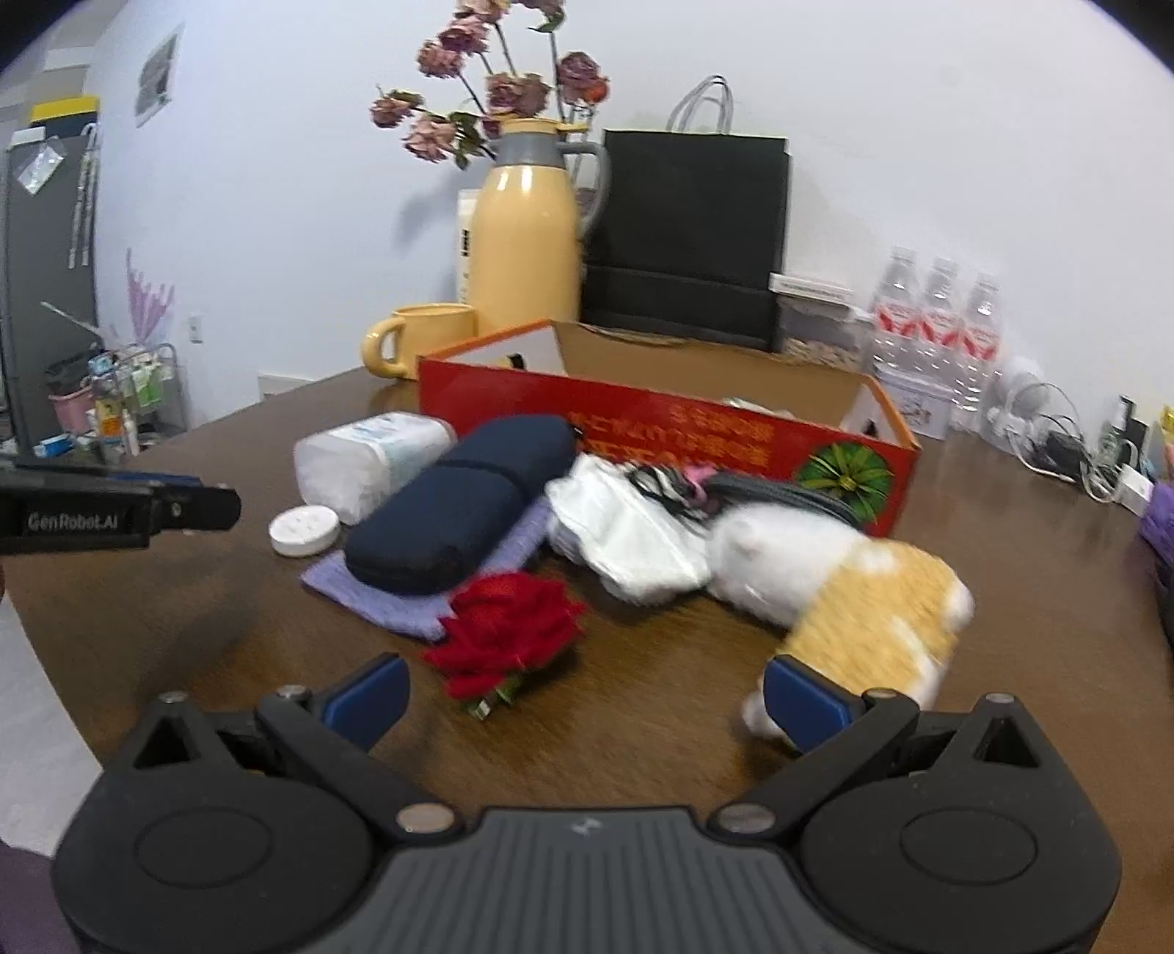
foreground pick, the yellow jug vs the white cloth at (646, 555): The white cloth.
the red flower at (507, 627) span across: 2.1 inches.
the red flower at (507, 627) camera range: 7.1 inches.
